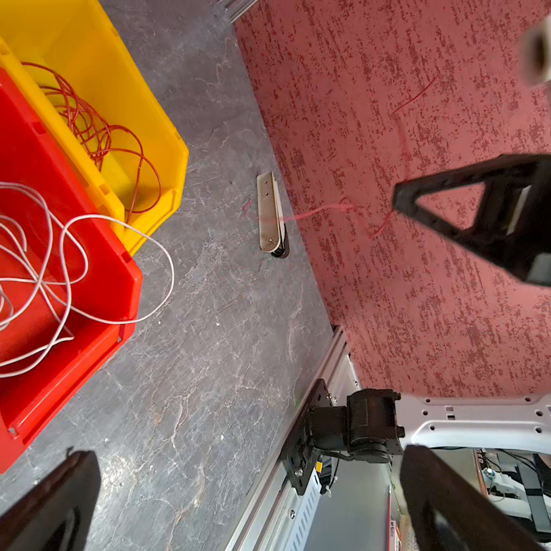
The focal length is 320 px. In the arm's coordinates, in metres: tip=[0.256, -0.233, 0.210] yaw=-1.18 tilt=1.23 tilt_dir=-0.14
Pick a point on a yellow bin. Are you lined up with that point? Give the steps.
Yellow bin: at (59, 34)
Going straight down, the gripper lands at: (12, 461)
Gap right in the image: about -0.059 m, ignoring height (the point only appears right of the landing spot because of the viewpoint)
Gap up in the image: about 0.303 m
Image right, in the arm's axes = (cos(yaw), sin(yaw)) = (cos(-1.18), sin(-1.18)) = (0.381, -0.925)
Image up, in the arm's axes = (-sin(yaw), cos(yaw)) = (0.925, 0.381)
Move = gap right * image right + gap up * image up = -0.059 * (0.381, -0.925) + 0.303 * (0.925, 0.381) = (0.258, 0.170) m
Goal = tip + move = (0.256, -0.233) + (0.258, 0.170) = (0.514, -0.063) m
Distance to move = sqrt(0.258^2 + 0.170^2) = 0.309 m
Lined up (within 0.02 m)? 0.309 >= 0.02, so no
